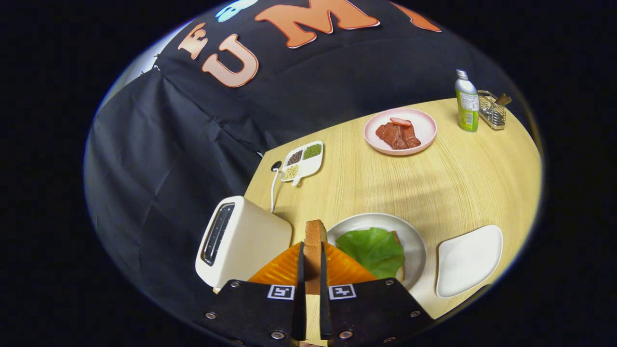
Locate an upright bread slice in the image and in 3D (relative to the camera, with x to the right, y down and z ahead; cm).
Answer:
[314,250], at (0.1, 6.9, 12.1)

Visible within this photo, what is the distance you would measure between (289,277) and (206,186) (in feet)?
3.018

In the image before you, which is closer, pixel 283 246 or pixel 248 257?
pixel 248 257

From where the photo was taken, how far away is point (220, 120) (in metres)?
0.765

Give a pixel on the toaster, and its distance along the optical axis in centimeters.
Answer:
(241, 241), 22.3 centimeters

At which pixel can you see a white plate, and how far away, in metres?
(415, 241), 0.186 metres

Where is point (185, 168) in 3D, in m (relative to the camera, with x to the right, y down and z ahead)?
(-0.724, -0.073, 0.678)

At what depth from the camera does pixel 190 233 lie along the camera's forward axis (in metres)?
0.619

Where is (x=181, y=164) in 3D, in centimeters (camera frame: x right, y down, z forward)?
(-74.2, -10.1, 66.2)

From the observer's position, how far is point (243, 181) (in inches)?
36.61

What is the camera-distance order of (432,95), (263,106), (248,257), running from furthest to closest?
(263,106)
(432,95)
(248,257)

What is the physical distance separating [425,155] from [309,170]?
1.039ft

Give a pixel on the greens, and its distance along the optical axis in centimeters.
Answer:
[373,248], 21.4 centimeters

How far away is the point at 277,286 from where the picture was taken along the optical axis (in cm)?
6.4

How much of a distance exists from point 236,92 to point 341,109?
1.737ft

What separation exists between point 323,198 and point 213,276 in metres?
0.309

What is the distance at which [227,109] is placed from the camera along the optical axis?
0.720 metres

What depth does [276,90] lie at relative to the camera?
0.575 metres

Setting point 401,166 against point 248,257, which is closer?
point 248,257

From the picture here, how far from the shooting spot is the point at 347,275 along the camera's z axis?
0.273 ft

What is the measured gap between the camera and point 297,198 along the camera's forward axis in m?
0.432
